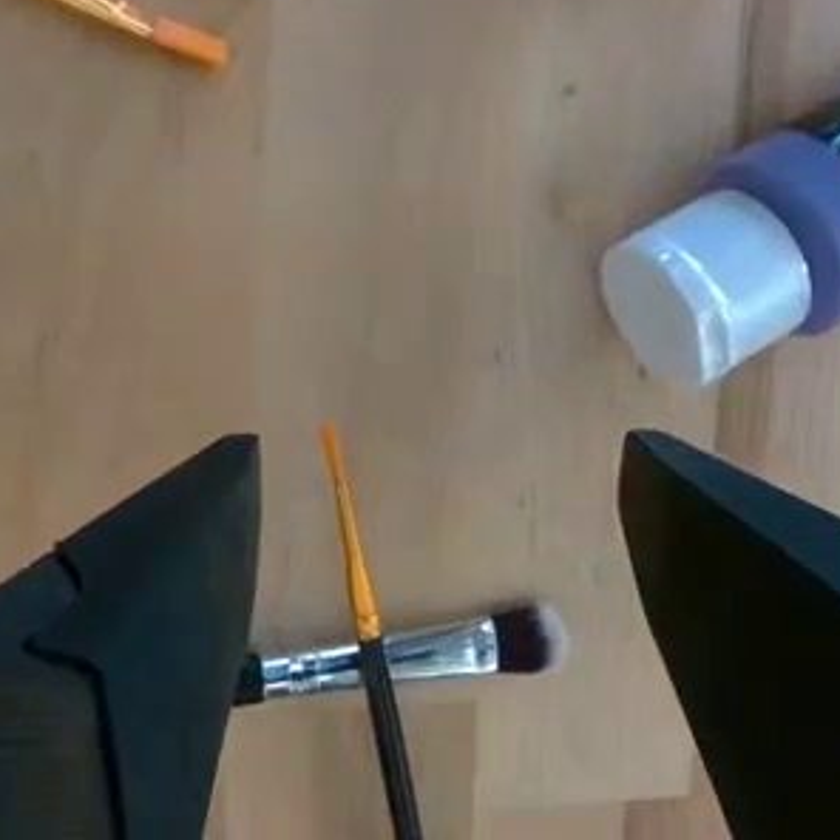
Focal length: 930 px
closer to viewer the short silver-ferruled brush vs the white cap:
The white cap
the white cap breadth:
3 cm
